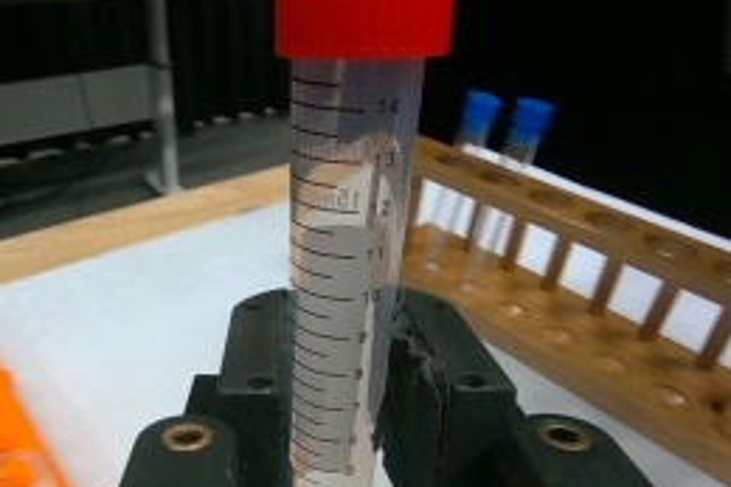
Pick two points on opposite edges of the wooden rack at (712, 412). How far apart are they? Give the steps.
Actual span ≈ 8.9 cm
Opposite edges: (584, 395), (649, 223)
Span in pixels = √((649 - 584)² + (395 - 223)²) = 184 px
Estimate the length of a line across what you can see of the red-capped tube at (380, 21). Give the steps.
Actual span ≈ 1.8 cm
Opposite edges: (276, 21), (448, 21)
Span in pixels = 448 - 276 = 172 px
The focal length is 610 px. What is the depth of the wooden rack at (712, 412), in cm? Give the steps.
Distance = focal length × actual span / span in pixels = 610 × 8.9 / 184 = 29.5 cm
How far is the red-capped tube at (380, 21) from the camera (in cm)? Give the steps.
Distance = focal length × actual span / span in pixels = 610 × 1.8 / 172 = 6.4 cm
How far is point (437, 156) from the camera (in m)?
0.350
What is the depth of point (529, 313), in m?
0.349
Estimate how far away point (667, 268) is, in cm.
26.2
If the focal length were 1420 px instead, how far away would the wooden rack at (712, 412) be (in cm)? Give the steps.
Distance = focal length × actual span / span in pixels = 1420 × 8.9 / 184 = 68.7 cm
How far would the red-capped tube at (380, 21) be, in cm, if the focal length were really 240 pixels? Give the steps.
Distance = focal length × actual span / span in pixels = 240 × 1.8 / 172 = 2.5 cm
